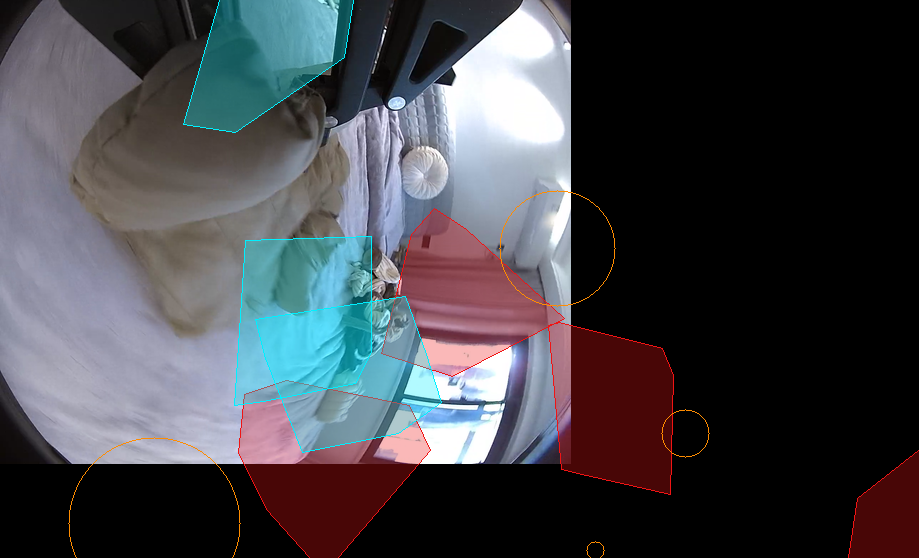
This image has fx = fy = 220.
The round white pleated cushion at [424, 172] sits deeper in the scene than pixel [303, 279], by eighty-three centimetres.
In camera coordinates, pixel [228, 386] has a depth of twenty-eight centimetres.
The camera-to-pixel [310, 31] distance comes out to forty-six centimetres.
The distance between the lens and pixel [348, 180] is sixty-five centimetres.
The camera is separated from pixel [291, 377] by forty-six centimetres.
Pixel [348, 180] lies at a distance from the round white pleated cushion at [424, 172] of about eighty-eight centimetres.
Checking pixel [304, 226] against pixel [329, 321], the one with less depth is pixel [304, 226].
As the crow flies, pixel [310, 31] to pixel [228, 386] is eighty-six centimetres.
